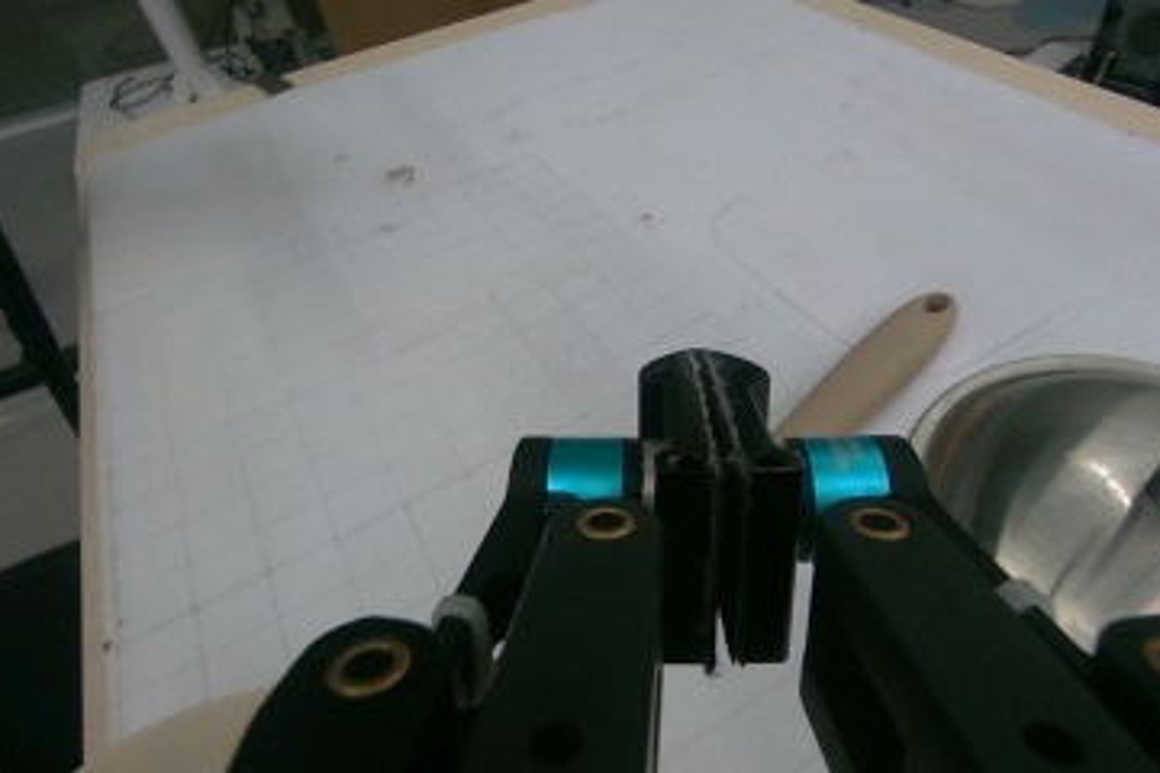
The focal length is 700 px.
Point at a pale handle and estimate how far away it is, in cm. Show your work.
Location: (894, 352)
Opposite edges: (849, 351), (893, 395)
Size in the image = √((893 − 849)² + (395 − 351)²) = 62 px
Physical size ≈ 2.1 cm
Depth = focal length × physical size / size in the image = 700 × 2.1 / 62 = 23.7 cm
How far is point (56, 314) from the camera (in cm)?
143.9
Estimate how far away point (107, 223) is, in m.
0.404
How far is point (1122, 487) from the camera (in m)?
0.214
